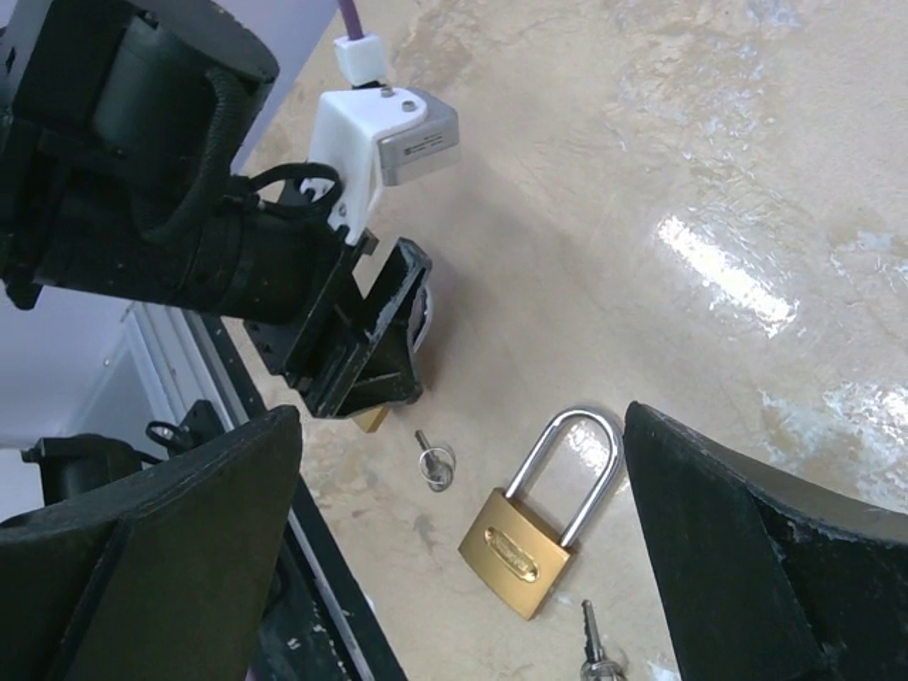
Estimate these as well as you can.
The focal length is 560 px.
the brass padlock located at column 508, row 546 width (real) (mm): 47
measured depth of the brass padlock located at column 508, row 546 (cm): 30
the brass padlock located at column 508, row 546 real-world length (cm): 11
